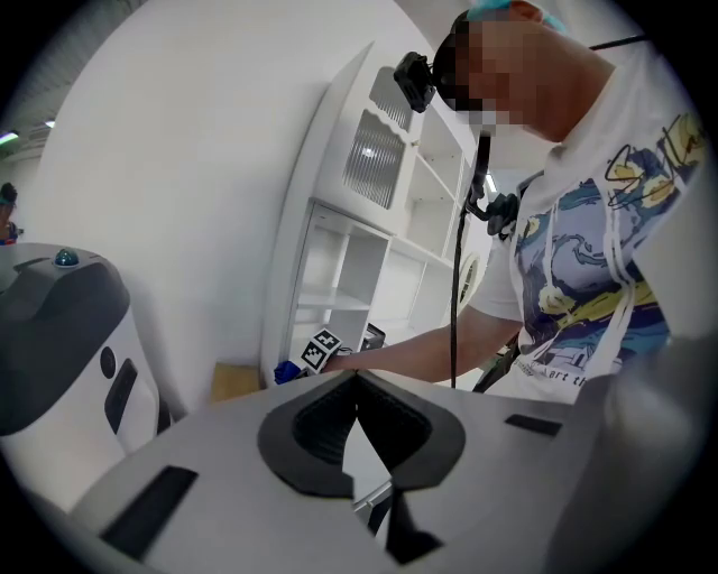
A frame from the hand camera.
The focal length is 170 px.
### In this picture, how far from the camera is the surface at <286, 177>?
Maybe 490 millimeters.

### Which is closest to the camera between the surface at <386, 154> and the surface at <365, 127>?
The surface at <365, 127> is closest.

### What distance is the shelf at <338, 258> from the camera at?
Roughly 693 millimeters.

